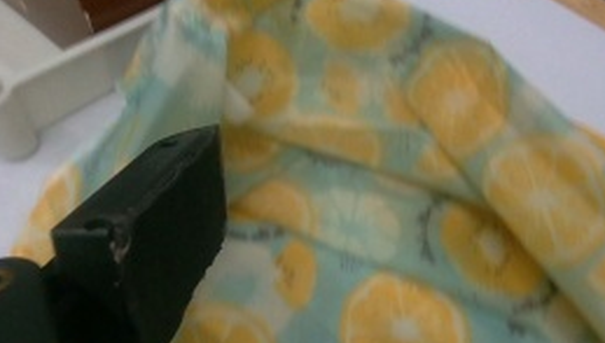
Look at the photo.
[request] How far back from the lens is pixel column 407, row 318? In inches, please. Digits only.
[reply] 8.2
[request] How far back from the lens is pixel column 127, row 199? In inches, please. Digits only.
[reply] 2.9
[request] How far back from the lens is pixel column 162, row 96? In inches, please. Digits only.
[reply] 6.1
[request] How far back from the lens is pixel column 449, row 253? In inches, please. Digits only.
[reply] 8.5
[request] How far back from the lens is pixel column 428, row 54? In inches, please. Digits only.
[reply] 8.6
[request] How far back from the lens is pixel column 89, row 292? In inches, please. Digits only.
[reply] 2.7
